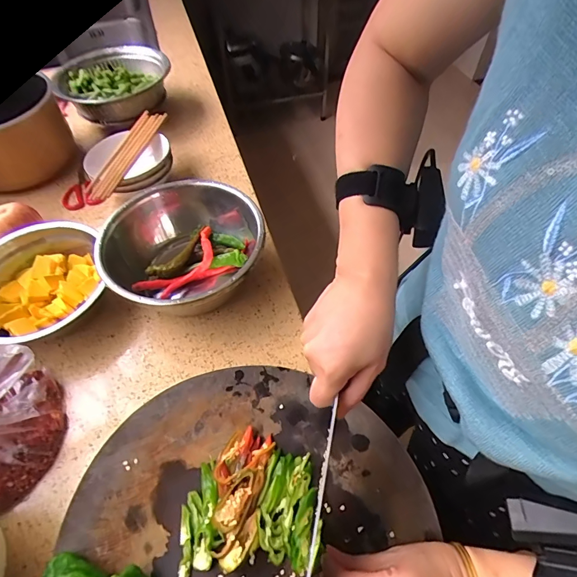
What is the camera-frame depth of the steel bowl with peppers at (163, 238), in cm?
58.4
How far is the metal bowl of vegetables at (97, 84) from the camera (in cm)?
89.9
